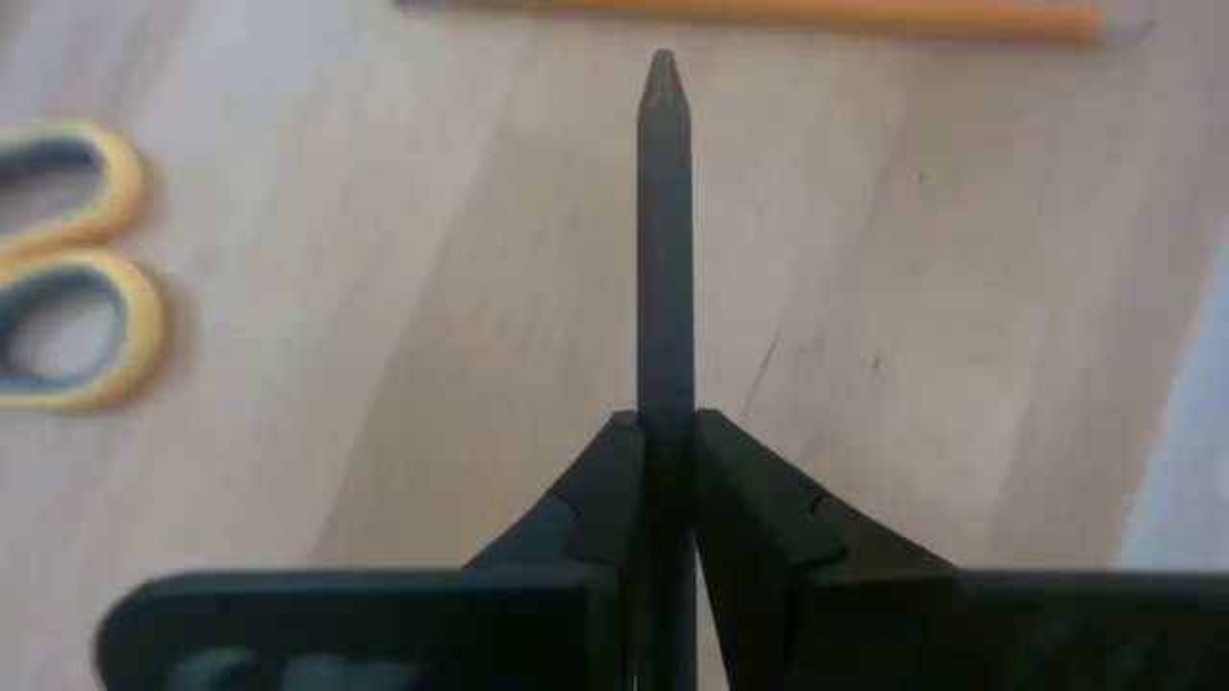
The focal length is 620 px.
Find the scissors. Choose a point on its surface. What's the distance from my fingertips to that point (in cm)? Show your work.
Where the fingertips would meet: pixel (674, 450), depth ≈ 10.9 cm
Scissors: pixel (58, 265), depth ≈ 14.8 cm
Ahead = object depth − fingertip depth = 14.8 − 10.9 = 3.9 cm
Right of the fingertips ≈ -14.4 cm
Down from the fingertips ≈ -3.7 cm
Straight-line distance = √(ahead² + right² + down²) = √(3.9² + (-14.4)² + (-3.7)²) = 15.4 cm
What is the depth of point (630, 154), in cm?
15.4
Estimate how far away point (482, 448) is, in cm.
14.3
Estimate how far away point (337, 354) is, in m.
0.149
